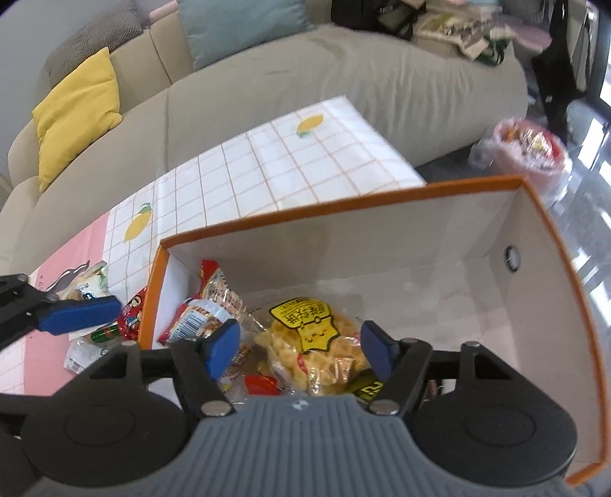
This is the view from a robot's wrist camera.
Let me know whether the spot at (x=291, y=350) is farther from the camera than 10 cm. Format: JSON
=> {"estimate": true}
Let me know the depth of the spot at (x=447, y=361). Measure in cm. Format: JSON
=> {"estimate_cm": 8.0}
The spot at (x=502, y=375) closer than the spot at (x=240, y=16)? Format: JSON
=> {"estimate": true}
Report the point-to-point distance between the spot at (x=291, y=350) and the spot at (x=133, y=105). Measure in cm. Format: JSON
=> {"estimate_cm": 114.1}
What's the distance to the spot at (x=366, y=250) from the camera position in cm? Format: JSON
=> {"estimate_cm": 22.9}
Is the spot at (x=456, y=268) at a shallower depth than the spot at (x=133, y=105)? Format: JSON
=> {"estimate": true}
dist the spot at (x=366, y=250) to the spot at (x=456, y=268) in cm? Format: JSON
=> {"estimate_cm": 10.4}
